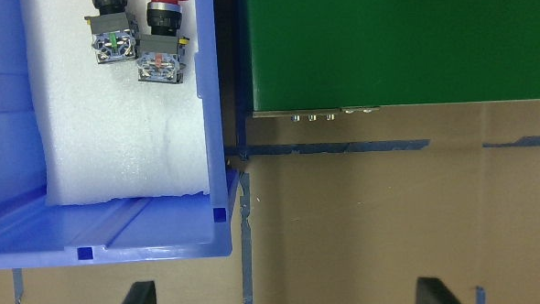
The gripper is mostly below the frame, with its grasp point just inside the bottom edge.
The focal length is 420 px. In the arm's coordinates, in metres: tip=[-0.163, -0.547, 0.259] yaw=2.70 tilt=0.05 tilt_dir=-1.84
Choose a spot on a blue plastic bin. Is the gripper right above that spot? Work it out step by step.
Blue plastic bin: at (5, 226)
Where the gripper would land: (266, 176)
Error right in the picture ≈ -0.219 m
Error up in the picture ≈ -0.024 m
Picture right, in the arm's axes = (cos(yaw), sin(yaw)) = (cos(2.70), sin(2.70)) = (-0.904, 0.427)
Picture up, in the arm's axes = (-sin(yaw), cos(yaw)) = (-0.427, -0.904)
Move = error right × picture right + error up × picture up = -0.219 × (-0.904, 0.427) + (-0.024) × (-0.427, -0.904) = (0.208, -0.072) m
Target = tip + move = (-0.163, -0.547) + (0.208, -0.072) = (0.045, -0.619) m
Distance to move = √(0.208² + (-0.072)²) = 0.220 m
Lined up (within 0.02 m)? 0.220 ≥ 0.02, so no
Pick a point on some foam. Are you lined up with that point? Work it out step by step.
Foam: at (122, 137)
Where the gripper would land: (266, 176)
Error right in the picture ≈ -0.133 m
Error up in the picture ≈ 0.045 m
Picture right, in the arm's axes = (cos(yaw), sin(yaw)) = (cos(2.70), sin(2.70)) = (-0.904, 0.427)
Picture up, in the arm's axes = (-sin(yaw), cos(yaw)) = (-0.427, -0.904)
Move = error right × picture right + error up × picture up = -0.133 × (-0.904, 0.427) + 0.045 × (-0.427, -0.904) = (0.101, -0.097) m
Target = tip + move = (-0.163, -0.547) + (0.101, -0.097) = (-0.062, -0.644) m
Distance to move = √(0.101² + (-0.097)²) = 0.140 m
Lined up (within 0.02 m)? 0.140 ≥ 0.02, so no
